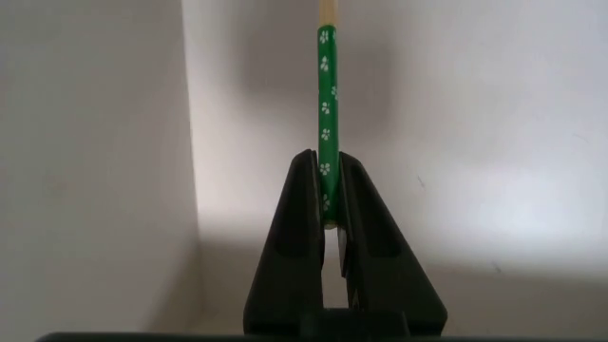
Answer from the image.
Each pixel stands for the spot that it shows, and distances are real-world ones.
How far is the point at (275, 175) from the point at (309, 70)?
8 centimeters

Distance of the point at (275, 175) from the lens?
22 centimeters

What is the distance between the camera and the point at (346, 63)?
19 centimeters

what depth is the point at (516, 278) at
21 centimeters

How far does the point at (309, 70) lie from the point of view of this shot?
20 centimeters

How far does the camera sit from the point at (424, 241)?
21 centimeters

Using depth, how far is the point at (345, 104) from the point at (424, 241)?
11 centimeters

